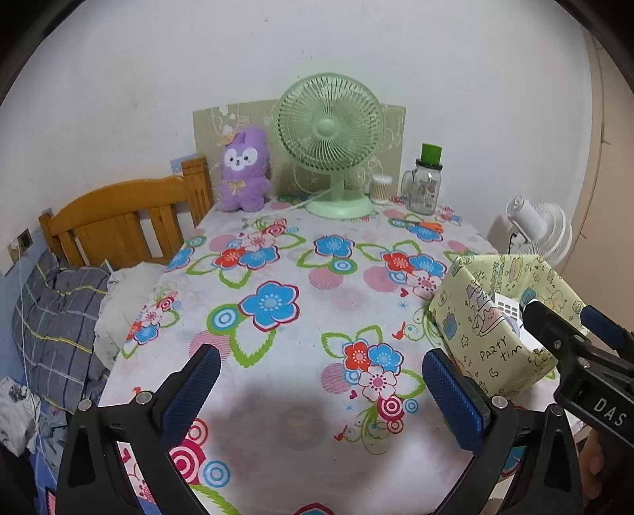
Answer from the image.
Q1. need distance the table at (277,277) to the spot at pixel (203,143)
No need to be exact. Spell it out.
A1. fifty centimetres

Q2. depth check: the table at (277,277) vs the pale yellow cartoon-print fabric box at (488,337), which is farther
A2. the table

Q3. How far is the spot at pixel (438,220) away from the pale yellow cartoon-print fabric box at (488,337)? No need to be exact. Spell it out.
A3. forty-six centimetres

Q4. Camera-to-spot at pixel (438,220) range? No need to be exact. Spell it out.
A4. fifty-seven centimetres

Q5. What distance is there between the spot at pixel (306,113) and the spot at pixel (164,401)? No need to be exact. Spell it out.
A5. forty-seven centimetres

Q6. How far do you reckon the spot at pixel (508,315) is from the spot at pixel (170,395)? No need to be exact. Spell it out.
A6. thirty-four centimetres

